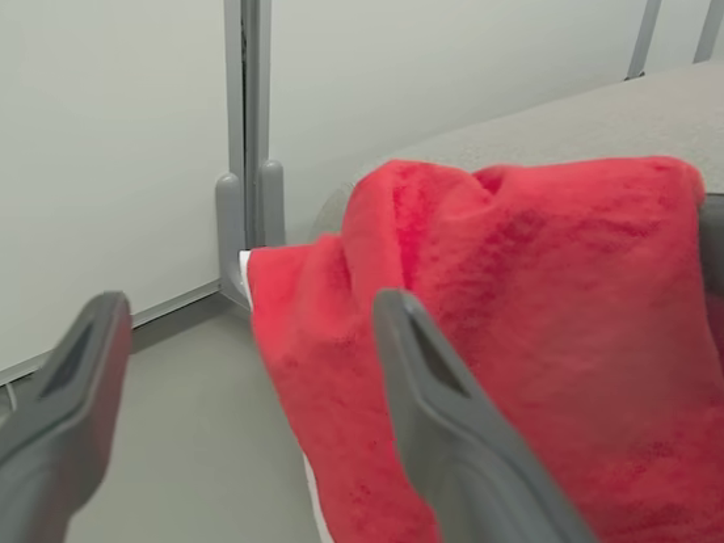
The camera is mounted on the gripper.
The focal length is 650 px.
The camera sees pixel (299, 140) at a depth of 945 millimeters.
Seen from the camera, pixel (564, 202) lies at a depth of 172 millimeters.
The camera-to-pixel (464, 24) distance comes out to 1097 millimeters.
